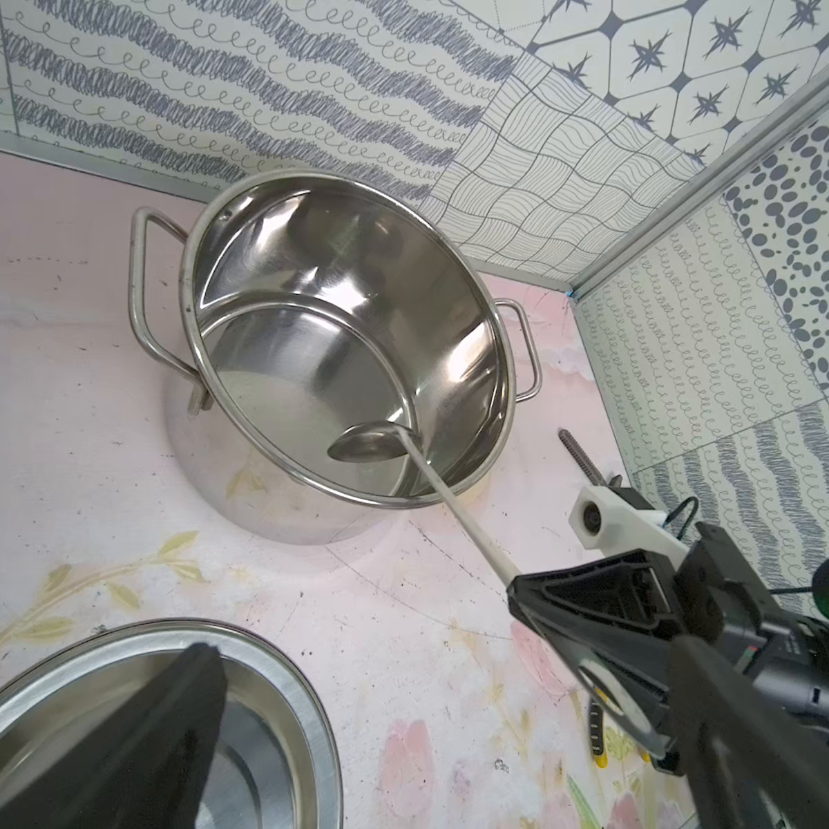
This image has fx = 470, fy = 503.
The thin handle near column 529, row 395, left or right of the fingertips, and how much, in cm?
Answer: 7.6 cm to the right.
Please tell me the depth of the thin handle near column 529, row 395 as seen from the camera. (in cm)
Answer: 41.9 cm.
